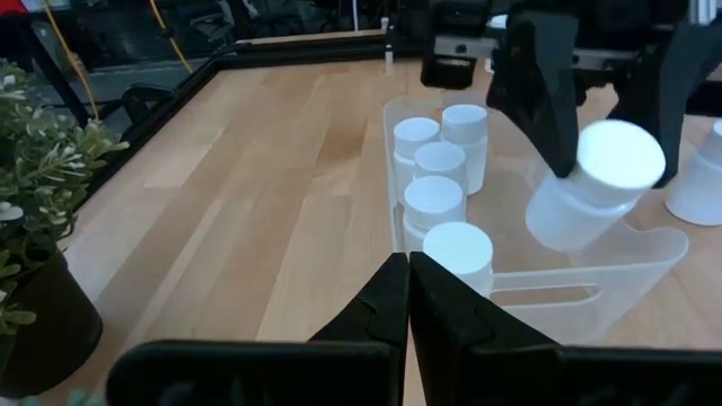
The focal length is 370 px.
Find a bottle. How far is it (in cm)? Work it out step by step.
Location: (580, 203)
Opposite edges: (541, 242), (643, 130)
Span in pixels = √((643 − 541)² + (242 − 130)²) = 151 px
Real span ≈ 6.8 cm
Depth = focal length × real span / span in pixels = 370 × 6.8 / 151 = 16.7 cm
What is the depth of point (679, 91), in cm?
16.9
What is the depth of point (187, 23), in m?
2.746
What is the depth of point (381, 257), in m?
0.288
